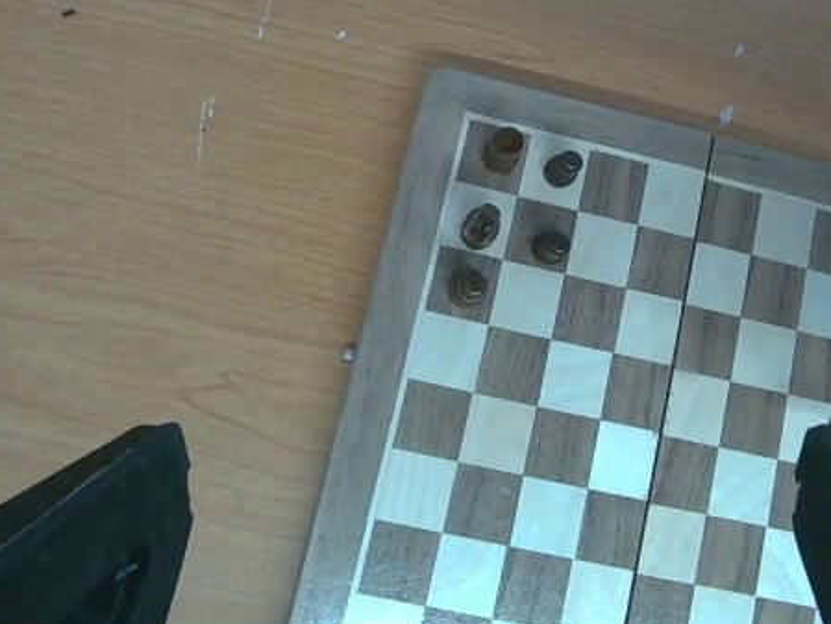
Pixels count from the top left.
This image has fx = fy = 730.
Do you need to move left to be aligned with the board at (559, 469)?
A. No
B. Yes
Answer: A
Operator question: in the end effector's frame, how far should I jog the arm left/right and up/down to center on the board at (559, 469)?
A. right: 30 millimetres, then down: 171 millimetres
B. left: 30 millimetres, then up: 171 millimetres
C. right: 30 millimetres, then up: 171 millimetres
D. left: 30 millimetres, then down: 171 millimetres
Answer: A
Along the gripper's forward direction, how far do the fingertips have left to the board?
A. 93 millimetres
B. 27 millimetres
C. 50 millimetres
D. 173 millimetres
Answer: D
